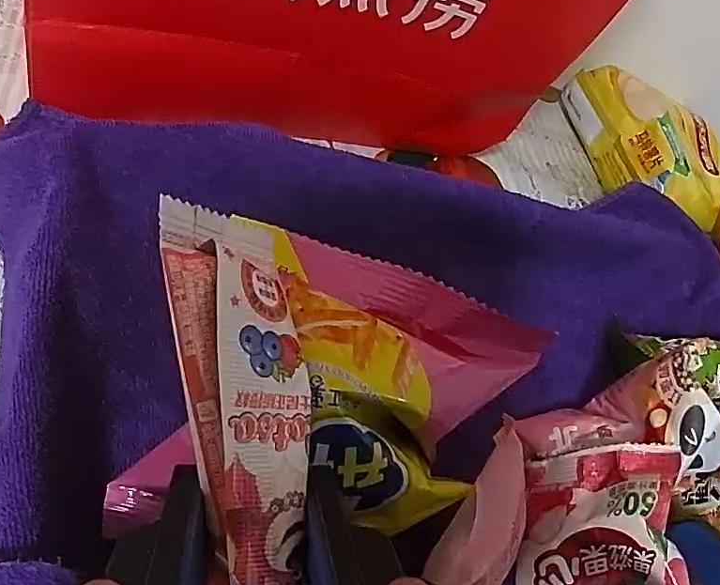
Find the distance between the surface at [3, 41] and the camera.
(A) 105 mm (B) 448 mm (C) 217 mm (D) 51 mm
C
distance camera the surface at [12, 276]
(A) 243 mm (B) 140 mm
B
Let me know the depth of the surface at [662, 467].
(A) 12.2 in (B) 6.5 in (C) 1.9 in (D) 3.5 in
B
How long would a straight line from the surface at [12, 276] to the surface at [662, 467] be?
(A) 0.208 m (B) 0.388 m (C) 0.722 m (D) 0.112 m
A
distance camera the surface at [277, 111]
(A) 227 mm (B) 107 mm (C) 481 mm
A
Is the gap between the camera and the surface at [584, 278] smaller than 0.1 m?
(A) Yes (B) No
B
